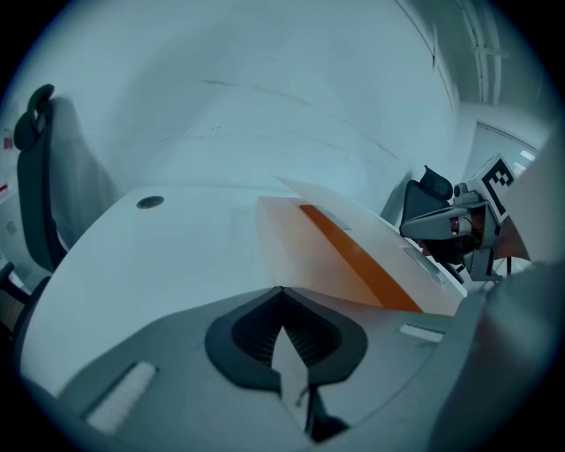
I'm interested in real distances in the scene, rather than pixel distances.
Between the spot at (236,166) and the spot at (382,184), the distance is 82 cm.
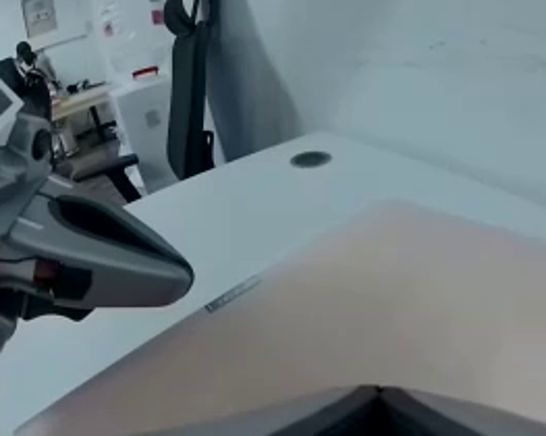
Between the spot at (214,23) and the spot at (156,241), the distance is 94 cm.
